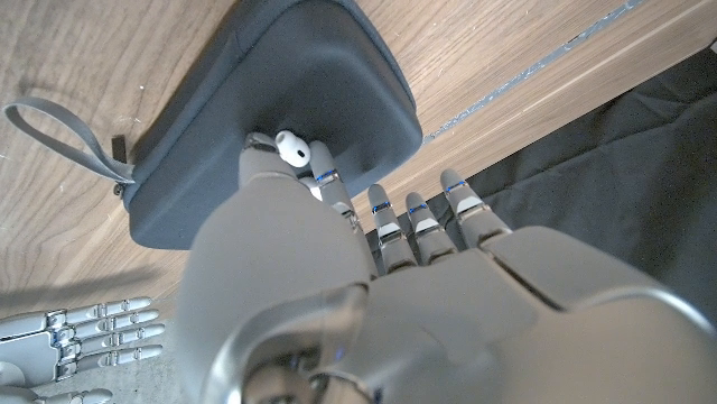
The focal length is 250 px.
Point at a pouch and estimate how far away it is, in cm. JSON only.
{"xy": [303, 77], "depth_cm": 12.0}
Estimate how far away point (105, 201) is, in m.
0.25
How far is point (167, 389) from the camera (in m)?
0.73
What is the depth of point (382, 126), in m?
0.17
